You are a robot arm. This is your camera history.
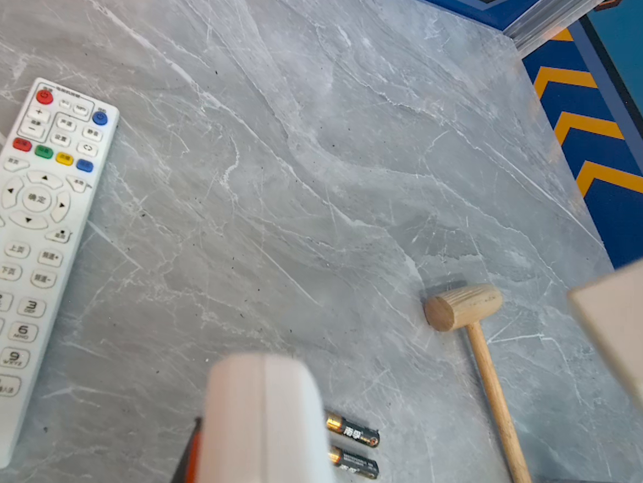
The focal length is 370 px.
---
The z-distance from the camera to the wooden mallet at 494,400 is 33.5 cm.
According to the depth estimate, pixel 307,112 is 32.8 cm from the camera.
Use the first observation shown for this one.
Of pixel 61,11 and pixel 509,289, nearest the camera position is pixel 61,11.
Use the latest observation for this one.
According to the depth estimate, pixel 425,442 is 29.3 cm from the camera.
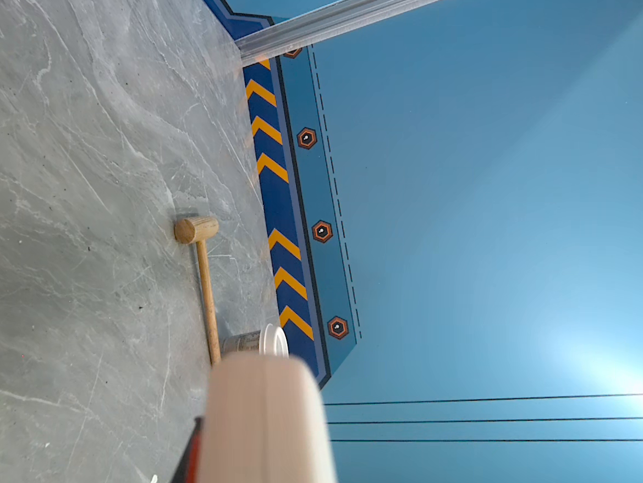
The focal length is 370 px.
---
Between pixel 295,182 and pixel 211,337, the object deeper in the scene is pixel 295,182.
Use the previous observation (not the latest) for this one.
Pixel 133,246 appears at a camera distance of 20.5 cm.
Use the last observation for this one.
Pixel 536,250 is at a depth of 78.1 cm.
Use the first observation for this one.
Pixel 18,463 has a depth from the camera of 14.8 cm.
